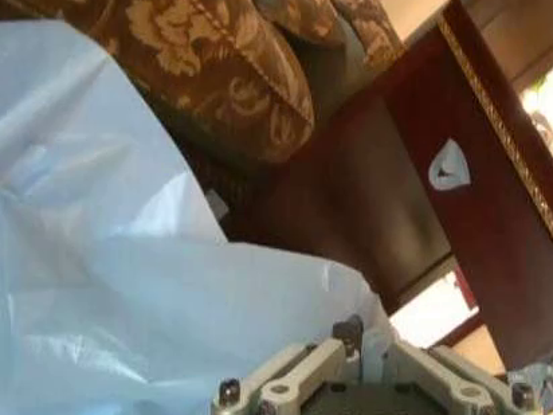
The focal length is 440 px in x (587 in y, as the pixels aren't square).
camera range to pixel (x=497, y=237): 575 mm.
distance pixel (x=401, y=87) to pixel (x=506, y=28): 2325 mm.
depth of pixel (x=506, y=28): 2535 mm.
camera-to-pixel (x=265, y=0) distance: 1172 mm.
